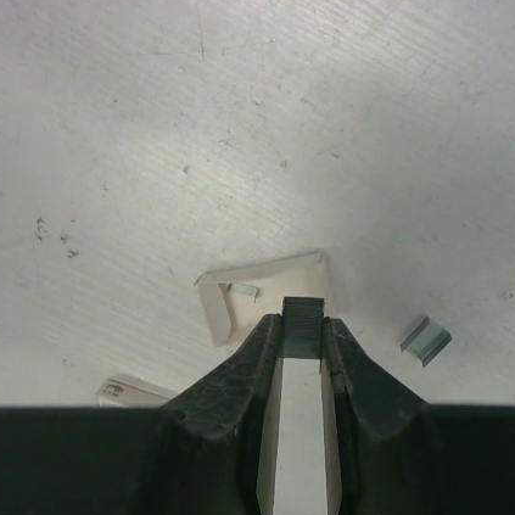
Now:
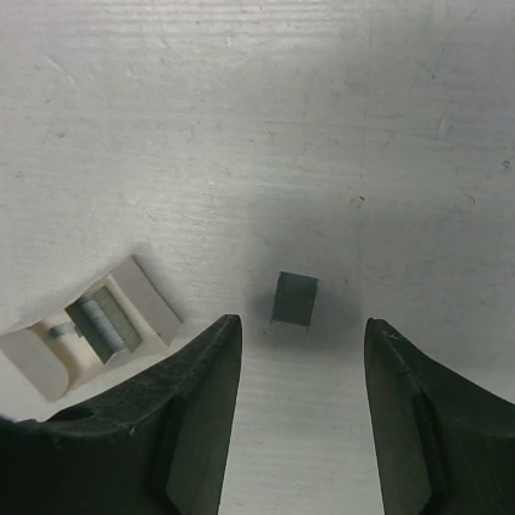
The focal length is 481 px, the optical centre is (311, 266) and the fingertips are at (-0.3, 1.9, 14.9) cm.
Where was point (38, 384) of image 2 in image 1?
[212, 327]
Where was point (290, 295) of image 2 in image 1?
[423, 335]
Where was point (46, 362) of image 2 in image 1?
[221, 310]
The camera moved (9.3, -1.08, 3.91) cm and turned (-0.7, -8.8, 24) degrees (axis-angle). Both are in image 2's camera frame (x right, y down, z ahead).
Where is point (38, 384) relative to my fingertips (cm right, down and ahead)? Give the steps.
In image 1: (212, 327)
Lens distortion: small
With the camera's turn undone = (212, 327) rotated by (0.7, 8.8, -24) degrees = (317, 340)
Disparity in x = 317 - 38 = 279 px
Pixels from centre = 317 - 311 = 6 px
Depth = (focal length * move right - pixels from centre * move ahead) / disparity = (481 * 9.3 - 6 * 3.91) / 279 = (4473.3 - 23.46) / 279 = 4449.84 / 279 = 15.9 cm
Right of the camera = (x - centre x) * depth / focal length = (38 - 311) * 15.9 / 481 = -9.0 cm
Down from the camera = (y - centre y) * depth / focal length = (384 - 266) * 15.9 / 481 = 3.9 cm
From the fingertips = (right, down, depth) - fingertips = (-9.0, 3.9, 15.9) - (-0.3, 1.9, 14.9) = (-8.7, 2.0, 1.0) cm
Is that point where the fingertips would close? no
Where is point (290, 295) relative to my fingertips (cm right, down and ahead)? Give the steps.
In image 1: (423, 335)
Lens distortion: small
With the camera's turn undone = (423, 335) rotated by (0.7, 8.8, -24) degrees = (521, 263)
Disparity in x = 521 - 290 = 231 px
Pixels from centre = 521 - 311 = 210 px
Depth = (focal length * move right - pixels from centre * move ahead) / disparity = (481 * 9.3 - 210 * 3.91) / 231 = (4473.3 - 821.1) / 231 = 3652.2 / 231 = 15.8 cm
Right of the camera = (x - centre x) * depth / focal length = (290 - 311) * 15.8 / 481 = -0.7 cm
Down from the camera = (y - centre y) * depth / focal length = (295 - 266) * 15.8 / 481 = 1.0 cm
From the fingertips = (right, down, depth) - fingertips = (-0.7, 1.0, 15.8) - (-0.3, 1.9, 14.9) = (-0.4, -0.9, 0.9) cm
Is that point where the fingertips would close? maybe
